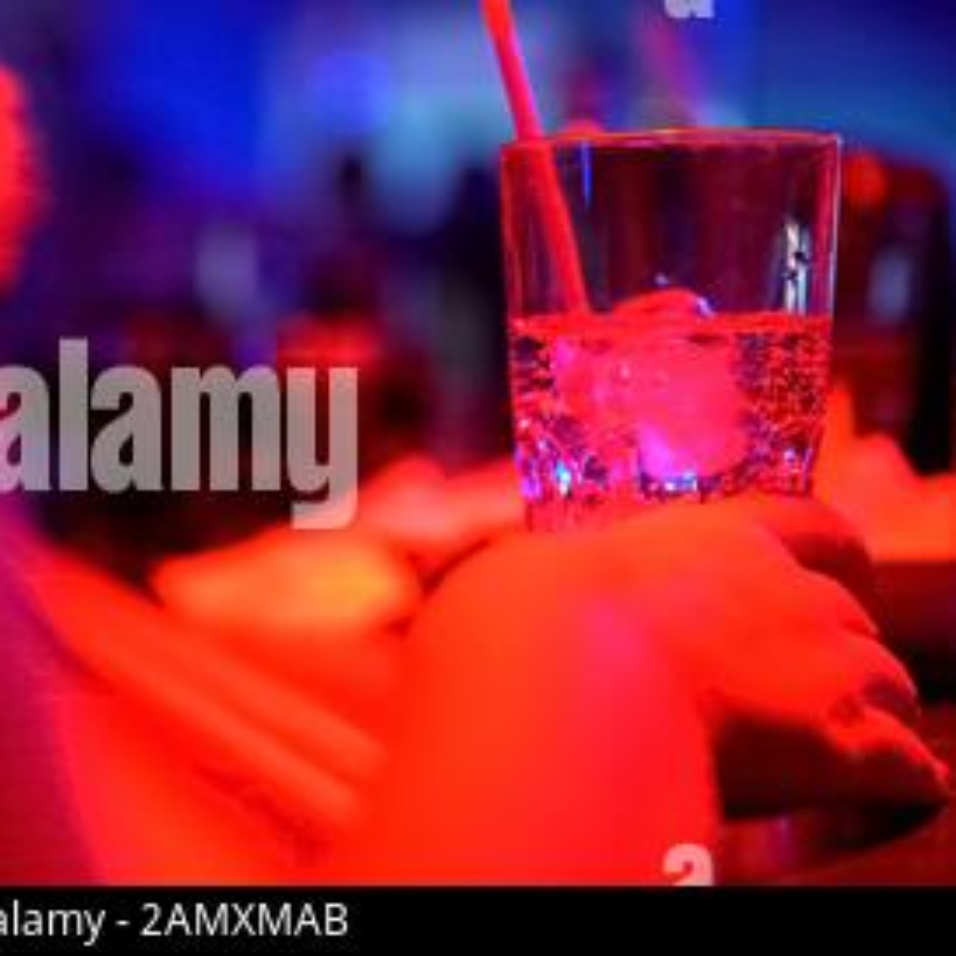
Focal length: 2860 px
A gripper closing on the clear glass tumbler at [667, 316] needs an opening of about 8 cm.
